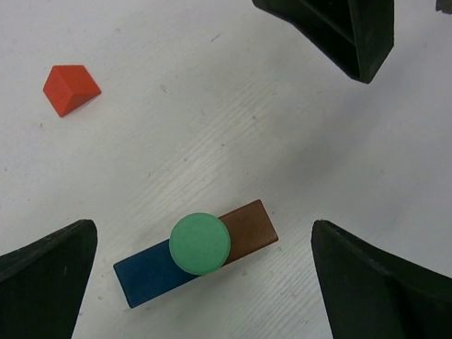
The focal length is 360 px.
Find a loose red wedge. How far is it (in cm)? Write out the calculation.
Position in the image: (69, 88)
Opposite edges: (48, 98), (88, 72)
Size in the image = √((88 − 48)² + (98 − 72)²) = 48 px
Physical size ≈ 3.8 cm
Distance = focal length × physical size / size in the image = 360 × 3.8 / 48 = 28.5 cm
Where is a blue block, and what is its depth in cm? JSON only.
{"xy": [145, 281], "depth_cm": 22.9}
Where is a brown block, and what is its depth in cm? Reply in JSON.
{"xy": [255, 226], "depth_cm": 23.8}
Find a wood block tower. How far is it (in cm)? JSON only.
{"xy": [197, 261], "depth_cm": 17.4}
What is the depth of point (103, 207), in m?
0.289
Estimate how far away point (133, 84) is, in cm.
30.8
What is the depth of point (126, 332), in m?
0.274
